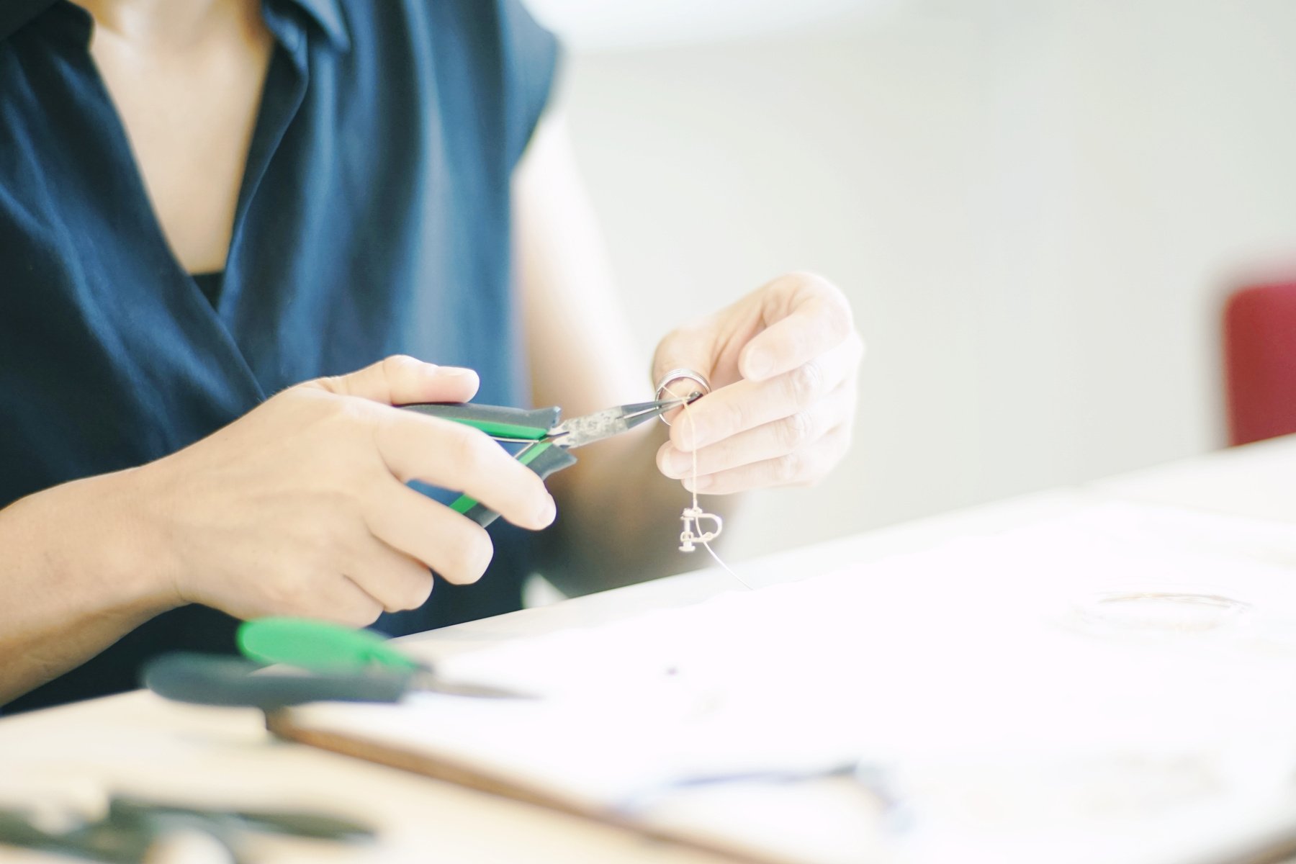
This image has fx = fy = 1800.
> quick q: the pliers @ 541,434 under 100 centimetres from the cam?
yes
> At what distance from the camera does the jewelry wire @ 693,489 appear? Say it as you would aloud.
seventy-two centimetres
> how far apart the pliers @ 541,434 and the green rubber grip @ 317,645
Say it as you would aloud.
twelve centimetres
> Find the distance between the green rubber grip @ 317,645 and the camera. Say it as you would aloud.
fifty-six centimetres
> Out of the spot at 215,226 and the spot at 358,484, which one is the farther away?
the spot at 215,226
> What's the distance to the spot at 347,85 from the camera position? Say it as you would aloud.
eighty-five centimetres
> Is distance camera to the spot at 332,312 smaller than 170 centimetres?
yes
